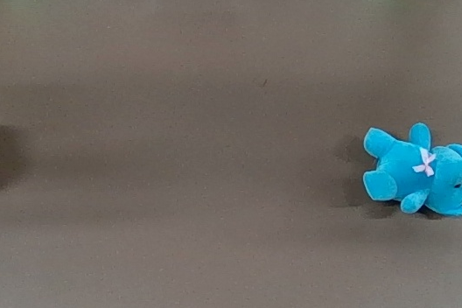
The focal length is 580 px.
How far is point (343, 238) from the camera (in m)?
1.073
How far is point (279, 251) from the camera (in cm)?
106.7
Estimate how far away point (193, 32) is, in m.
1.236
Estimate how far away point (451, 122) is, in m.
1.153
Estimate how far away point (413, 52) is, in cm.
120.9
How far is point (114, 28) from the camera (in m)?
1.241
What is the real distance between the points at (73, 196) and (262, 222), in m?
0.369
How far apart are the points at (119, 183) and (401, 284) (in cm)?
55.6
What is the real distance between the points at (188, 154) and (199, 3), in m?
0.351
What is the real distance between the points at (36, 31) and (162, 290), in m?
0.616
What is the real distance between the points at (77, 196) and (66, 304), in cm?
20.5
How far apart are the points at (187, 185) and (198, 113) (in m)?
0.153
